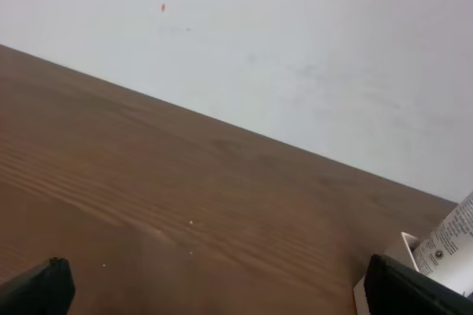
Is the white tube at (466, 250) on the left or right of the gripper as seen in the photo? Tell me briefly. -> Relative to the end effector, the white tube at (466, 250) falls on the right.
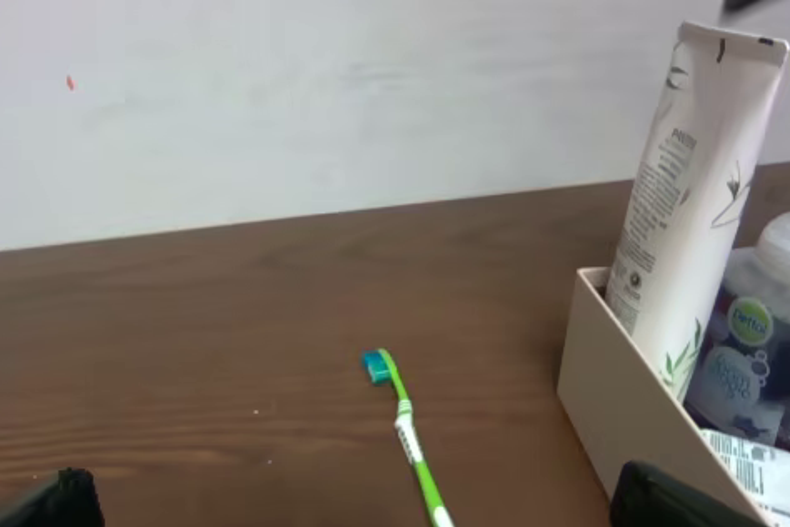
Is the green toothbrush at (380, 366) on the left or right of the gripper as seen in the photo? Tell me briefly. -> Relative to the end effector, the green toothbrush at (380, 366) falls on the right.
